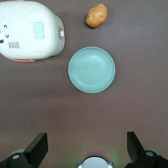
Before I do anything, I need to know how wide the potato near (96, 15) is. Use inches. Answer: I'd say 3.5in.
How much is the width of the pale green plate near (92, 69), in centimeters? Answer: It's about 20.1cm across.
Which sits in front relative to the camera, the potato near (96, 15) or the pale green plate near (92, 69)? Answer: the potato
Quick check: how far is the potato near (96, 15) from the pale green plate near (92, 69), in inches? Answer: They're about 8.4in apart.
